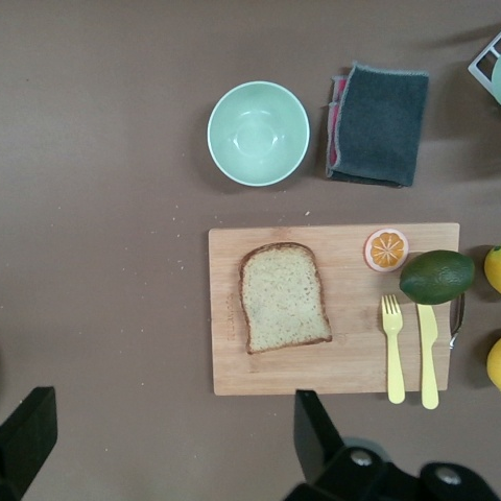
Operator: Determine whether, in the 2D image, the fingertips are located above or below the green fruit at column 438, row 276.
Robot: below
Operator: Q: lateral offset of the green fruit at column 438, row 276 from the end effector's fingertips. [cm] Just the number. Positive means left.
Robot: -28.9
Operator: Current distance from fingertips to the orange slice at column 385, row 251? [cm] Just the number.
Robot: 44.2
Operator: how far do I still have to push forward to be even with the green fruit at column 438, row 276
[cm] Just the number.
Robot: 31.0
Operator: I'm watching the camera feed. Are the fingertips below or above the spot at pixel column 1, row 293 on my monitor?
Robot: below
